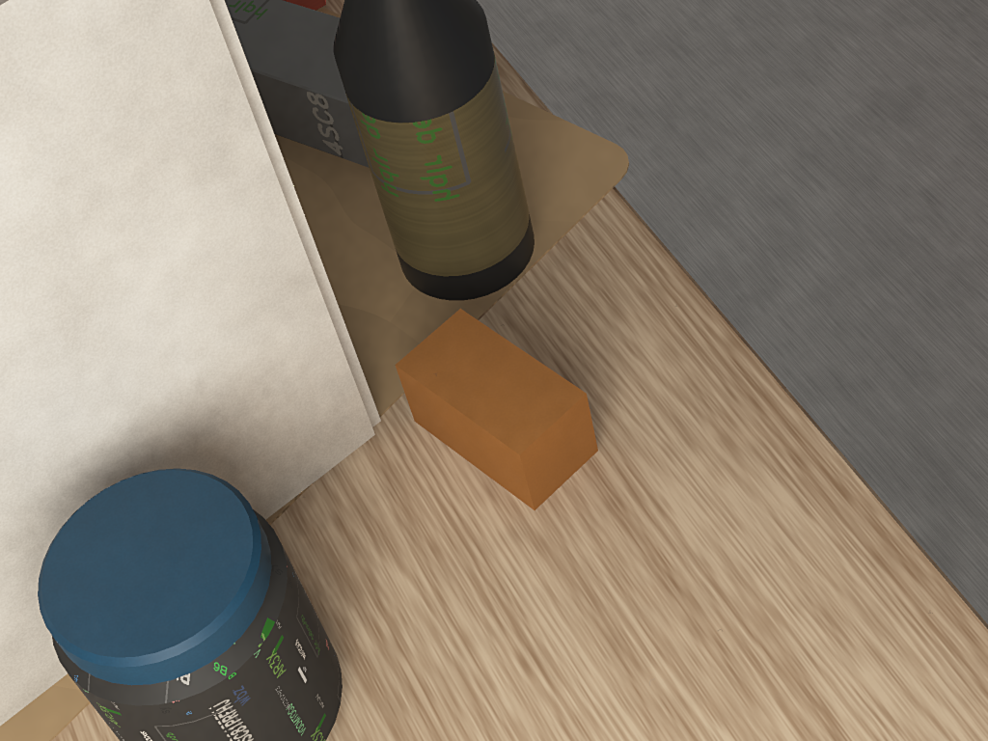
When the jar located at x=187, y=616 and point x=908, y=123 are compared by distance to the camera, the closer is the jar located at x=187, y=616.
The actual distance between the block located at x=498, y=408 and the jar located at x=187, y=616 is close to 15.1cm.
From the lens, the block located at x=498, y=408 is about 57.8cm away.
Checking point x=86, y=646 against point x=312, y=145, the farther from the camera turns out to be point x=312, y=145.
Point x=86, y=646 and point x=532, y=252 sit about 27.0cm from each other.
